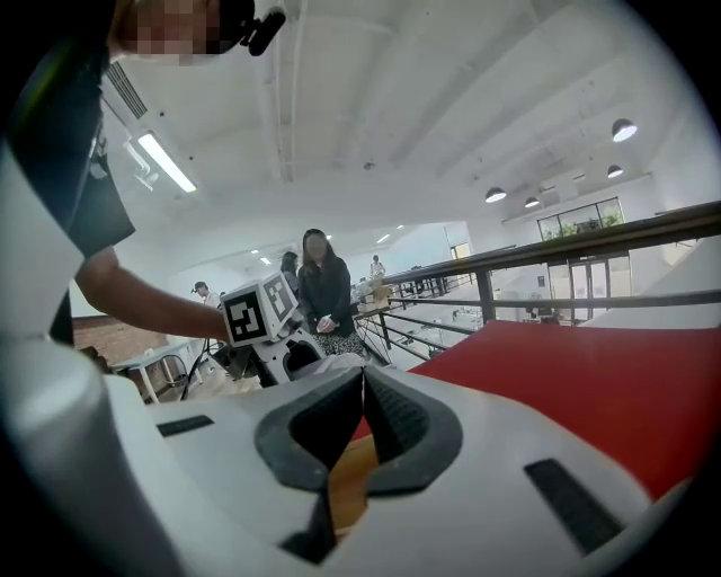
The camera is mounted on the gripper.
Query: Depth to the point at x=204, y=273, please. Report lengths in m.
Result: Roughly 3.79 metres.
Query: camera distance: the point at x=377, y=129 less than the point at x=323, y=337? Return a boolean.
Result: False
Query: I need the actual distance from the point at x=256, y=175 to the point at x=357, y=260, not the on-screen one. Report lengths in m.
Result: Roughly 3.64 metres.
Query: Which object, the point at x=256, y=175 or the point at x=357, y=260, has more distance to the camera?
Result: The point at x=357, y=260.
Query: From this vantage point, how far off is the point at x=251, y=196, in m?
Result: Roughly 3.08 metres.
